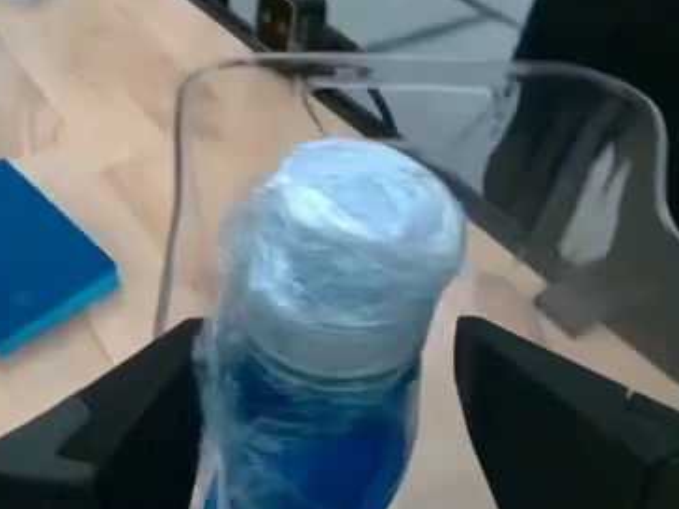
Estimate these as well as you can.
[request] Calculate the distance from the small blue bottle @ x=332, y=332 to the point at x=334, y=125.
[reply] 30.7 cm
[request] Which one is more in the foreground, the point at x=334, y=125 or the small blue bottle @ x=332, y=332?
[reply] The small blue bottle @ x=332, y=332
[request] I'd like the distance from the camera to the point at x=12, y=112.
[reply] 35.6 cm
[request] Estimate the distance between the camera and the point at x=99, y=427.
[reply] 6.5 cm
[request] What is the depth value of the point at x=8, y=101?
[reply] 36.4 cm
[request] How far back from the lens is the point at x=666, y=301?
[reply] 30.4 cm
